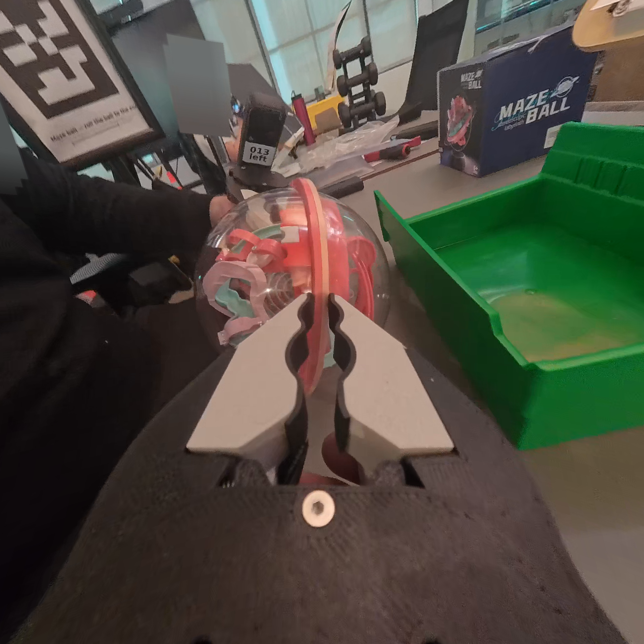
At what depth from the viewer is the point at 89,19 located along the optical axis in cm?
50.8

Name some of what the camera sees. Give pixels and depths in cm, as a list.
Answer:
- framed sign (69, 87): 51.3 cm
- counter (400, 174): 65.7 cm
- dark blue box (516, 115): 44.2 cm

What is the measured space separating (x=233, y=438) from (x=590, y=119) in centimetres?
85.2

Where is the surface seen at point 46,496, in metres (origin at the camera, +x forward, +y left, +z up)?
(0.208, 0.212, -0.135)

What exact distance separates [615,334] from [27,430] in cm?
45.0

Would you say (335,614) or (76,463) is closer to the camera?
(335,614)

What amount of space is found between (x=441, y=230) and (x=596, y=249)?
15.3cm

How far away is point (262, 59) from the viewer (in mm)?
3946

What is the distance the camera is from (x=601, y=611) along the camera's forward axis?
0.042 m

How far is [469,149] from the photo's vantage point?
499 millimetres

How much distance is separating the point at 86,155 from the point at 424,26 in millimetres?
1712

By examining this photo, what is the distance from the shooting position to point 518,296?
0.870ft

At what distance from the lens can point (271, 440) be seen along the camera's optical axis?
67 mm

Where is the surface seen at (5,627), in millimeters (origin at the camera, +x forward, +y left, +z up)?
(190, 222, -214)

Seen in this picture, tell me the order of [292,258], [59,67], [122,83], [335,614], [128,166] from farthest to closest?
[128,166] → [122,83] → [59,67] → [292,258] → [335,614]

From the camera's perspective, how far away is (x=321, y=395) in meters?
0.250

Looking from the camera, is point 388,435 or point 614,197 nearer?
point 388,435

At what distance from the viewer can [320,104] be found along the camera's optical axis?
1.643 meters
